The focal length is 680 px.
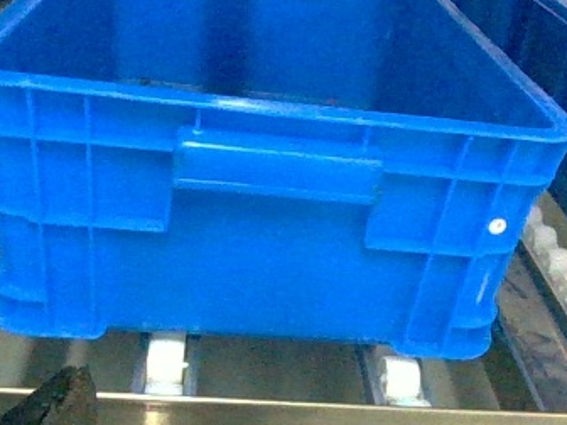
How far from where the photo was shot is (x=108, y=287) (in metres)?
0.387

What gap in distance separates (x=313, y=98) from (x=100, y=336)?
0.443 metres

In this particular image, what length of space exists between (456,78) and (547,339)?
0.732ft

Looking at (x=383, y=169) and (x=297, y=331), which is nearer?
(x=383, y=169)

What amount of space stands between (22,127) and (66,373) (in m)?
0.263

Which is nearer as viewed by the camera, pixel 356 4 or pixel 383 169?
pixel 383 169

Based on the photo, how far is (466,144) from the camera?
34.1cm

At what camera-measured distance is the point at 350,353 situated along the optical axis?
43.6cm

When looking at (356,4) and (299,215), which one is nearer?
(299,215)

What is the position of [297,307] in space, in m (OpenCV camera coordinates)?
(0.008, 0.057, 0.404)

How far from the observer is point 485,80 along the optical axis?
18.27 inches

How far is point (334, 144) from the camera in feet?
1.120

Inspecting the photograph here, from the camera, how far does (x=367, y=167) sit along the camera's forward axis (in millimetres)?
337

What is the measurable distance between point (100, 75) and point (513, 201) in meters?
0.436

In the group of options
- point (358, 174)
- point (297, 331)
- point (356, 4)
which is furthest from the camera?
point (356, 4)

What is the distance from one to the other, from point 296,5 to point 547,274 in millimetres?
391

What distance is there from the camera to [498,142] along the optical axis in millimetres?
344

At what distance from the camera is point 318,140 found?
0.340 m

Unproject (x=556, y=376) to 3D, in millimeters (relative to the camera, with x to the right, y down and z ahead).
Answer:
(167, 101, 408)

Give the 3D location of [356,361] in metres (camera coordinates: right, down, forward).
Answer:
(0.047, 0.096, 0.431)

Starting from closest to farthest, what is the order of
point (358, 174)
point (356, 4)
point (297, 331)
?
1. point (358, 174)
2. point (297, 331)
3. point (356, 4)

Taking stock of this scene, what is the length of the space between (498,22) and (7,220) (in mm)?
600

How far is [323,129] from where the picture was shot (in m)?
0.337
